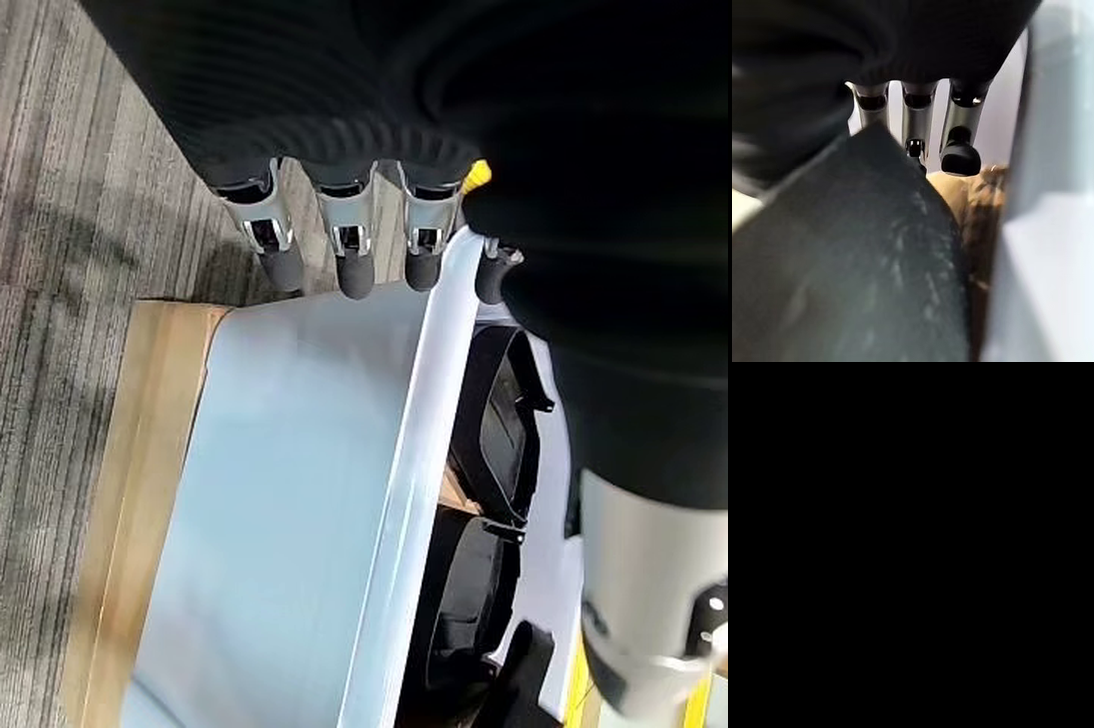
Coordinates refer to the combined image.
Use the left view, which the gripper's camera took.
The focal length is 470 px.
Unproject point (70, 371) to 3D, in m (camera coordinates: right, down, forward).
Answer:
(-0.274, 0.007, 0.456)

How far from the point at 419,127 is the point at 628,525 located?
67mm

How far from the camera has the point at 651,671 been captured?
67 mm

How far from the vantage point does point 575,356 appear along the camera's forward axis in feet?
0.200

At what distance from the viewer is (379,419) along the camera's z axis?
0.286m

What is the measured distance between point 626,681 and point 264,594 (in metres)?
0.302

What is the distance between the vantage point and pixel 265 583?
0.329 meters

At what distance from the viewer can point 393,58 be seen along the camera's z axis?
0.205 ft

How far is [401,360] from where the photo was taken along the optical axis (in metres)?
0.285

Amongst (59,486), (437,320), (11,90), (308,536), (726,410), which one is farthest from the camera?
(59,486)

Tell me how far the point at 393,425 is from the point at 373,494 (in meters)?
0.043

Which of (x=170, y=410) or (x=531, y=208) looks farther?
(x=170, y=410)

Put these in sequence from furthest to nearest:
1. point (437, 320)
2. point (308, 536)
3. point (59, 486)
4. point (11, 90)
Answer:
point (59, 486) > point (11, 90) > point (308, 536) > point (437, 320)

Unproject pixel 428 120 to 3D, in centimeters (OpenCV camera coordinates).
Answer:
(1.0, -3.5, 7.1)

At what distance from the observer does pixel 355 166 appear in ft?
0.401

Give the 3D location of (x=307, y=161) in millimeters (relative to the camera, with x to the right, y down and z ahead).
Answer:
(-12, -44, 107)

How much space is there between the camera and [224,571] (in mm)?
368

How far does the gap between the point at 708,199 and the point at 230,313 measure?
441 millimetres

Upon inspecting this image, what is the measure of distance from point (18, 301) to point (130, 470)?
0.618ft

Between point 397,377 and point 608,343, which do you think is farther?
point 397,377

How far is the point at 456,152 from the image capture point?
0.295ft

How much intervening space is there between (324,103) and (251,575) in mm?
338
